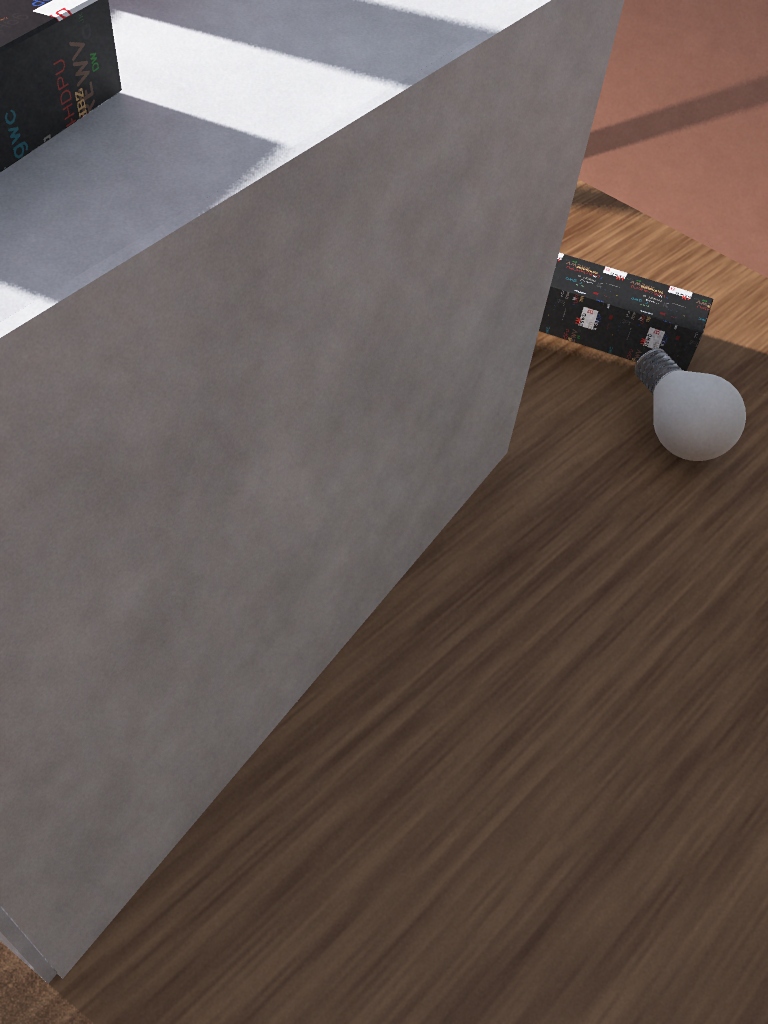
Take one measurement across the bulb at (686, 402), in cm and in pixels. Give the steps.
Actual span ≈ 5.4 cm
Opposite edges: (665, 447), (701, 373)
Span in the image = sqrt((701 - 665)^2 + (447 - 373)^2) = 82 px
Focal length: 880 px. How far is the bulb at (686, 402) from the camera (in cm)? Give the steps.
Distance from the camera = focal length * actual span / span in the image = 880 * 5.4 / 82 = 58.0 cm
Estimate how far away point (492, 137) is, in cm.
33.7
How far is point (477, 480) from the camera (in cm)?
56.9
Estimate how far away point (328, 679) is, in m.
0.48
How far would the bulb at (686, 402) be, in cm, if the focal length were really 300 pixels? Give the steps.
Distance from the camera = focal length * actual span / span in the image = 300 * 5.4 / 82 = 19.8 cm
